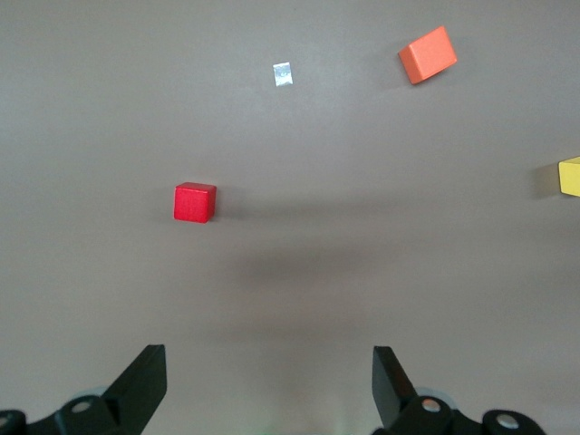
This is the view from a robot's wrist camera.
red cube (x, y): (196, 201)
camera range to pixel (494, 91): 505 millimeters
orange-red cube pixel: (428, 54)
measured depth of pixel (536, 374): 620 millimeters
